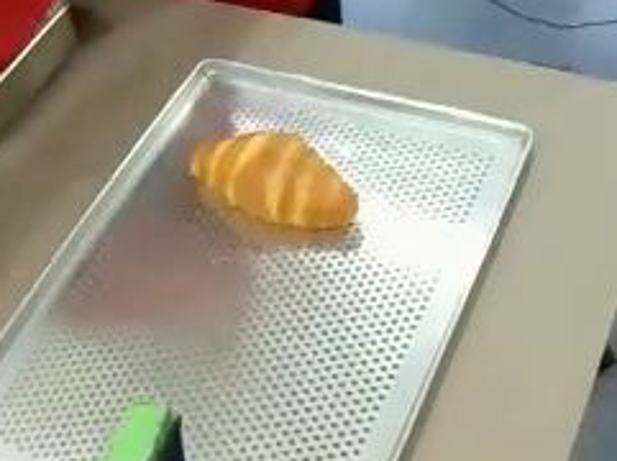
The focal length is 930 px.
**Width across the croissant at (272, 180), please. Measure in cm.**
Roughly 7.2 cm

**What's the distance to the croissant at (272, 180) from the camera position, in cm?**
Roughly 66.1 cm

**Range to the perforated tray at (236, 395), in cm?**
Roughly 59.0 cm

